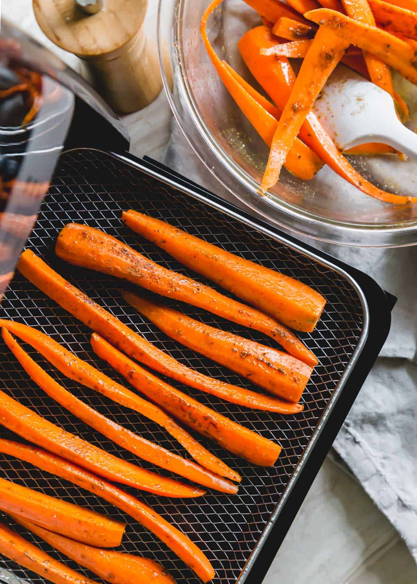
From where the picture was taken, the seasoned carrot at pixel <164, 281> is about 42.5 centimeters away.
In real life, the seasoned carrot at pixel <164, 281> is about 16.0 centimeters long.
